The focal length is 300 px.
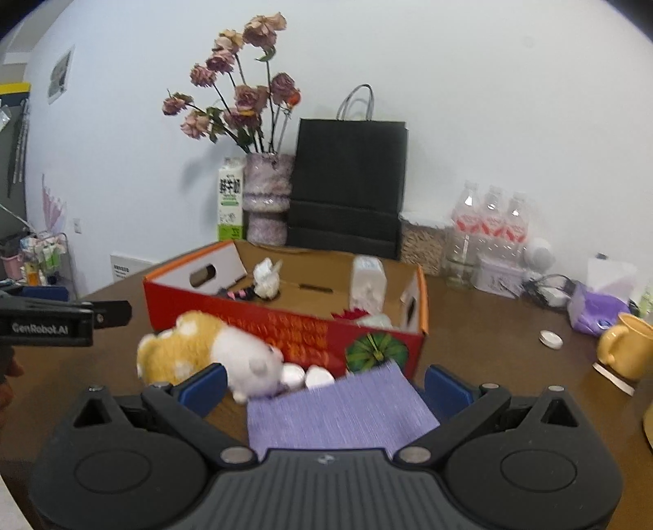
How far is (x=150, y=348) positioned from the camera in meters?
0.237

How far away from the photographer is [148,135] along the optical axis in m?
0.890

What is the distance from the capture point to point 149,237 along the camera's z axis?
104.1 centimetres

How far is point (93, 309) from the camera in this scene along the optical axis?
16.3 cm

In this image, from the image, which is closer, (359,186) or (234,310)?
(234,310)

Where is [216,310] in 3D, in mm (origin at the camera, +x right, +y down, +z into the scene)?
(-116, 16, 303)

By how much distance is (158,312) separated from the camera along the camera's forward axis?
0.335 m

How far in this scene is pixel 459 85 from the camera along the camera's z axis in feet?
1.819

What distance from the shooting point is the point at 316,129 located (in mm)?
618

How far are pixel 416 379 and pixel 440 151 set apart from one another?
0.571 m

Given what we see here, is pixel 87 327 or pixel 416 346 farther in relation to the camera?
pixel 416 346

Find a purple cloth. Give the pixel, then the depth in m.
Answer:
[338, 411], 0.237 m

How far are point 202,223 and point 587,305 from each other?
3.524 feet

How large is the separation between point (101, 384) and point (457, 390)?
0.328 metres

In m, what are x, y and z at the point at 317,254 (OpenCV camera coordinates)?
(-0.016, -0.066, 0.499)

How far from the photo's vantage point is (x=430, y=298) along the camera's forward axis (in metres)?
0.527

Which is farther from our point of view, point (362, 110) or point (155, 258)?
point (155, 258)

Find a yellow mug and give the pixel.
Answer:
[626, 347]

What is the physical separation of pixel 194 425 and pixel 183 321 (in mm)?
236
